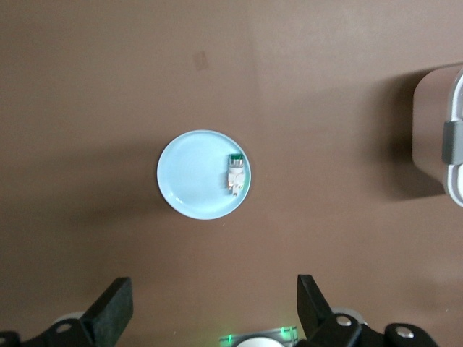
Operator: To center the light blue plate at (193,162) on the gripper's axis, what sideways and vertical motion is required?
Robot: left 71 mm, up 56 mm
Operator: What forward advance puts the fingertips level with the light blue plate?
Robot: approx. 402 mm
